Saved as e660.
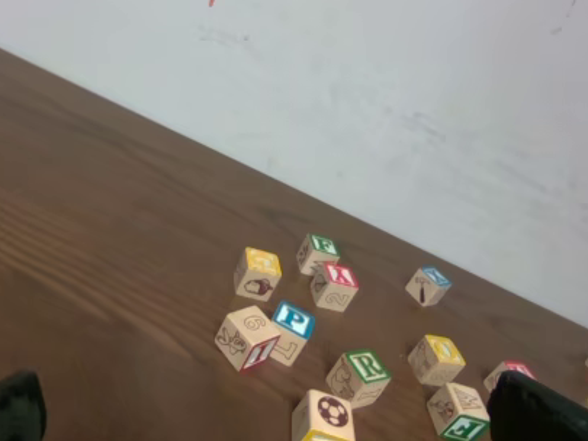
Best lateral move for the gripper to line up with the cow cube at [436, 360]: right.
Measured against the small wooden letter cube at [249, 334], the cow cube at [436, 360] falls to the right in the image.
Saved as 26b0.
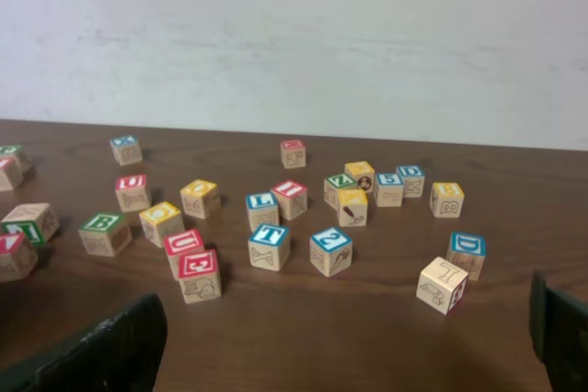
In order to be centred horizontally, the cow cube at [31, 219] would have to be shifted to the right.
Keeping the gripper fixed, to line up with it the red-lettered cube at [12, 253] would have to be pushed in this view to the right.
